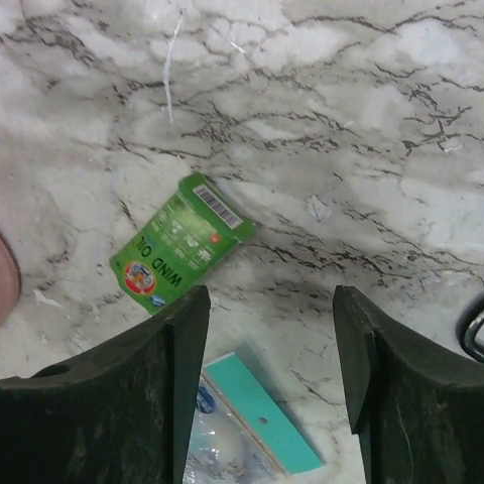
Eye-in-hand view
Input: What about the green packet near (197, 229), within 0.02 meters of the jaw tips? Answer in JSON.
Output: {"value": false}
